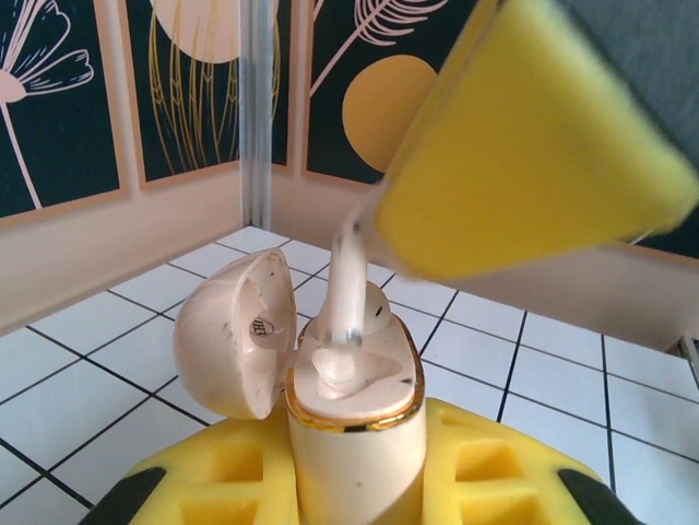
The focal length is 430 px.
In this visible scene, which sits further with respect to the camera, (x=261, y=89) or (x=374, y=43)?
(x=261, y=89)

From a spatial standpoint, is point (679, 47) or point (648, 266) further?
point (648, 266)

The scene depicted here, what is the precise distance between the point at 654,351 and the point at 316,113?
61.5 cm

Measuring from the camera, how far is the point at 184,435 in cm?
37.1

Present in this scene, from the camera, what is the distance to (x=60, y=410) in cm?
38.1

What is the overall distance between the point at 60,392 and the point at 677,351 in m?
0.751

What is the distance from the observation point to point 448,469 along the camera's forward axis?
2.47 inches

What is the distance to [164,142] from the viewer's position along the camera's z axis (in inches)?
25.08

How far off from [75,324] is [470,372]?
1.489 ft

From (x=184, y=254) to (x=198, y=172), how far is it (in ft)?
0.458

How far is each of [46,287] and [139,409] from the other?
0.256 meters

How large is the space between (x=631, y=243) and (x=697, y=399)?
0.213 m

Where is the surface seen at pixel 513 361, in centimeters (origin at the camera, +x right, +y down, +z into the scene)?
(19.7, 11.4, 50.9)

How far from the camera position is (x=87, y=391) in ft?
1.330

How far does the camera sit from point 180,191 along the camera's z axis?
69.2 centimetres

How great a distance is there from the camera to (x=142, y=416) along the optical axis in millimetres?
385

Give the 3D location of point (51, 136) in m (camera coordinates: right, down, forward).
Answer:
(-0.342, -0.149, 0.495)

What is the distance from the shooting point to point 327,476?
0.061m

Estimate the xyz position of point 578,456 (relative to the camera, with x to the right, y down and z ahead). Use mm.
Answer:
(211, 175, 390)

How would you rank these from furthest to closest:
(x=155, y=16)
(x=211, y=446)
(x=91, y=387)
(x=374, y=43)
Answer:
(x=374, y=43)
(x=155, y=16)
(x=91, y=387)
(x=211, y=446)

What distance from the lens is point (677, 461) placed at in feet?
1.303

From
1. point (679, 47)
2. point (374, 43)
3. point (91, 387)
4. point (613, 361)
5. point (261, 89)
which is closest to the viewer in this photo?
point (679, 47)

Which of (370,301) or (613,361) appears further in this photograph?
(613,361)
